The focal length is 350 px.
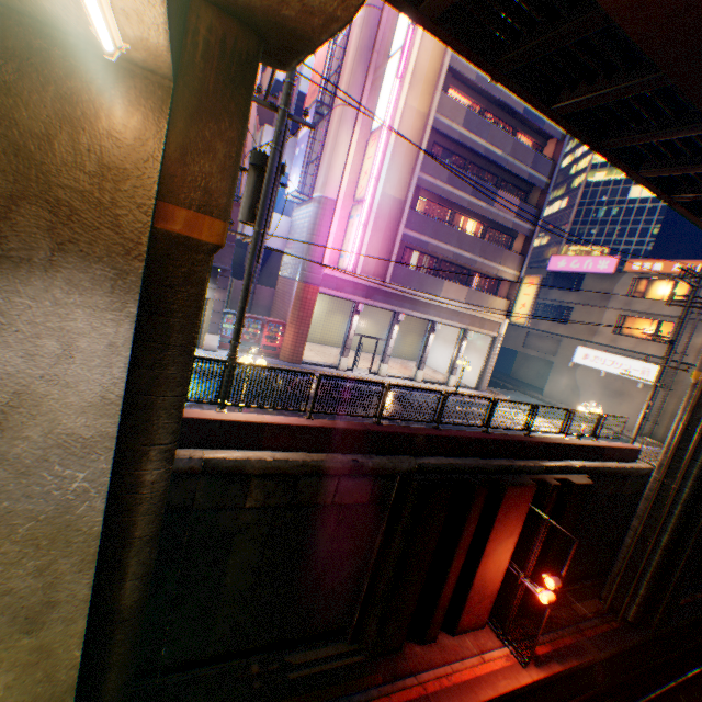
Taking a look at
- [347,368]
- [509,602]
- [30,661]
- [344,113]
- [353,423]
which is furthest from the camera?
[347,368]

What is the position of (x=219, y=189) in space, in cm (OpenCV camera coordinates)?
(-180, -222, 482)

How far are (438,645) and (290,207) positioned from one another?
23.8m

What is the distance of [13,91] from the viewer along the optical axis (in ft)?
11.6

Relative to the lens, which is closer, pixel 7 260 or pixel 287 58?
pixel 7 260

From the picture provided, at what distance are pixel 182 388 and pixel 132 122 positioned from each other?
346cm

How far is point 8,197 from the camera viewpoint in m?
3.73

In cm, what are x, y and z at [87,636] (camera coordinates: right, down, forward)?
(-414, 449, 551)

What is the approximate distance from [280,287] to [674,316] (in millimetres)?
27452

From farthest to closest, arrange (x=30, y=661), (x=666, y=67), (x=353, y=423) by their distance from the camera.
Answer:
(x=353, y=423) → (x=30, y=661) → (x=666, y=67)

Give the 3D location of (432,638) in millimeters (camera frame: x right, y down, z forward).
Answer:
(2794, 9844, 12000)

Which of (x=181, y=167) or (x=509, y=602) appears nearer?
(x=181, y=167)

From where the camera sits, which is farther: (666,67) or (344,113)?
(344,113)

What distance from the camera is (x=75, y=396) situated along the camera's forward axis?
14.5ft

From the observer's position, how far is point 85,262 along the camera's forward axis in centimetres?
412

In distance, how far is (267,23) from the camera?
409 cm

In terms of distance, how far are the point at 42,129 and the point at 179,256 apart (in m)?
1.77

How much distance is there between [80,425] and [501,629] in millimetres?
15538

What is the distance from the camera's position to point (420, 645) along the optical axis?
38.6 feet

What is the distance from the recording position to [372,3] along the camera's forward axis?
55.4ft

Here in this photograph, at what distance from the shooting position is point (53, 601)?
4.93 metres

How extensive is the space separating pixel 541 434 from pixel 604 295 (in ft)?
55.9

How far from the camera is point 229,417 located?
841 cm
